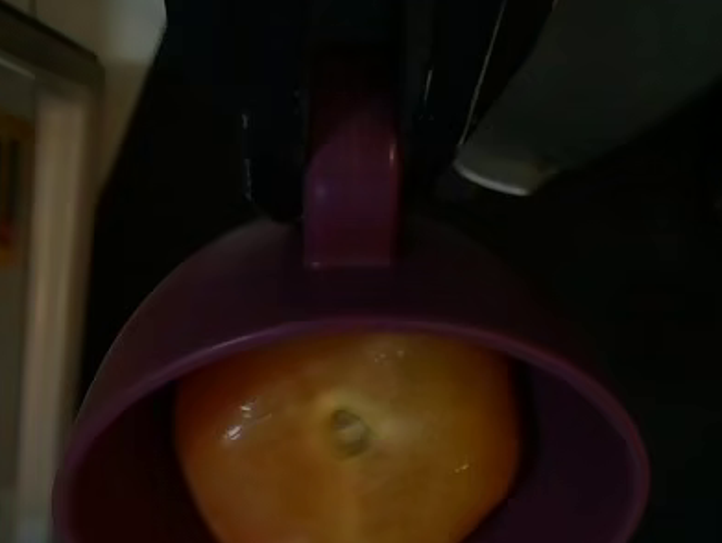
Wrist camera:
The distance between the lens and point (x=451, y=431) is 113 mm.
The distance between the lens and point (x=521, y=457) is 126 mm.
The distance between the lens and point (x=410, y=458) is 114 mm.
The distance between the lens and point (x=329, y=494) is 116 mm.
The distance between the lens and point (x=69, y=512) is 109 mm.
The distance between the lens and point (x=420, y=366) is 107 mm.
